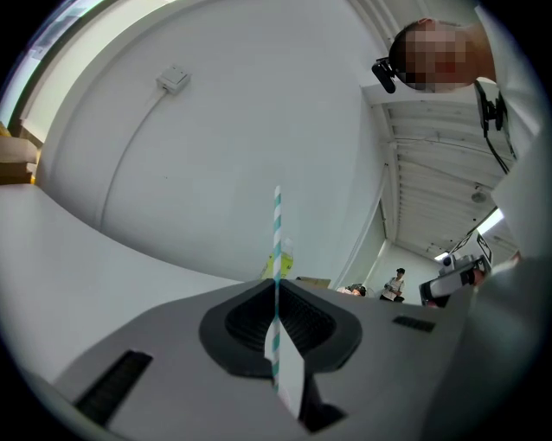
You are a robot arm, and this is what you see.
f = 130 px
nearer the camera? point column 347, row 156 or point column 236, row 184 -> point column 236, row 184
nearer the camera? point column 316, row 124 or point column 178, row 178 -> point column 178, row 178
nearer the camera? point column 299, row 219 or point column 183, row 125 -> point column 183, row 125
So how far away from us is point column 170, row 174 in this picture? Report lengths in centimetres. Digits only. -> 32.1
